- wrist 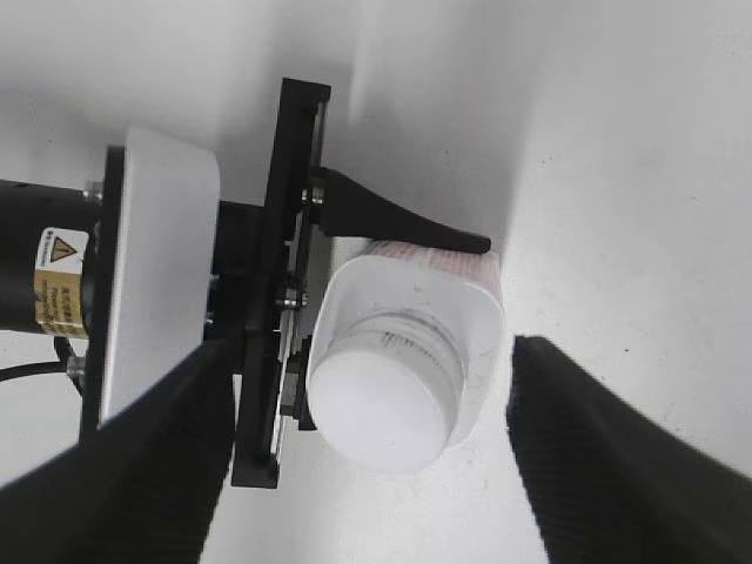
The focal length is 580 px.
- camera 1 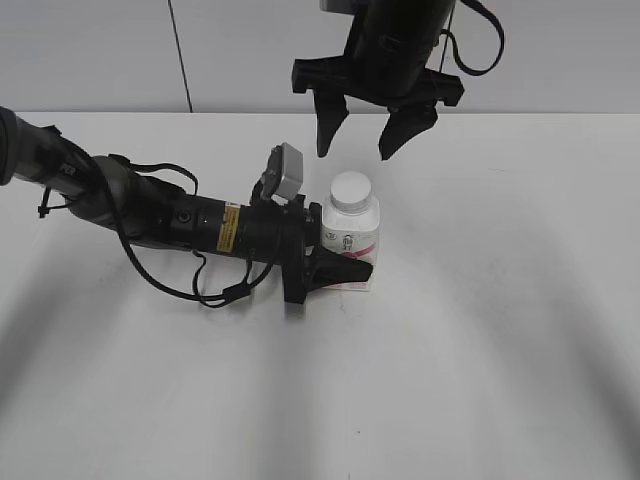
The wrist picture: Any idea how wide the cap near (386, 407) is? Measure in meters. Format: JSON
{"estimate_m": 0.037}
